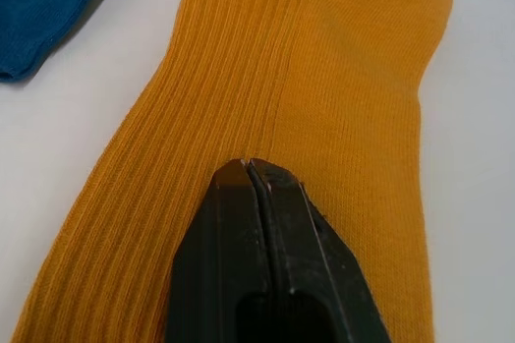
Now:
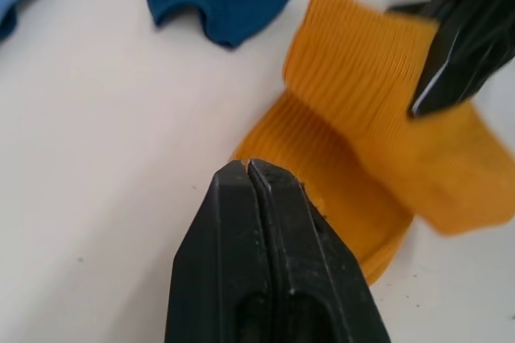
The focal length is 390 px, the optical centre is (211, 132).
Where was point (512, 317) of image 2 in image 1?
out of view
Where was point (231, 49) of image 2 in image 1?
[17, 83]
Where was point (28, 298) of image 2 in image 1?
out of view
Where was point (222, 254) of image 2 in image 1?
on the gripper
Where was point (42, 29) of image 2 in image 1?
out of view
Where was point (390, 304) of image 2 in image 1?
out of view
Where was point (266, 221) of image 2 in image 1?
on the gripper
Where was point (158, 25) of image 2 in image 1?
out of view
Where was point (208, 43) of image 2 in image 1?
out of view
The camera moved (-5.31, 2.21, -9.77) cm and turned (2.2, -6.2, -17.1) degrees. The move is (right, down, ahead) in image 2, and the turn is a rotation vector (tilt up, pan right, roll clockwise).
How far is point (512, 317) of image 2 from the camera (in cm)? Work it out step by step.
In image 1: out of view, so can't triangulate
Estimated depth ~ 14.8 cm
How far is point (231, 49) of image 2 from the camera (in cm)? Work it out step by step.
In image 1: (17, 83)
Lens distortion: small
Without the rotation = (17, 83) rotated by (-2.2, 6.2, 17.1) degrees = (87, 54)
Parallax in x = 87 - 231 = -144 px
Pixels from centre = 87 - 211 = -124 px
Depth = (focal length * move right - pixels from centre * move ahead) / parallax = (390 * (-5.31) - (-124) * (-9.77)) / (-144) = (-2070.9 - 1211.48) / (-144) = -3282.38 / (-144) = 22.8 cm
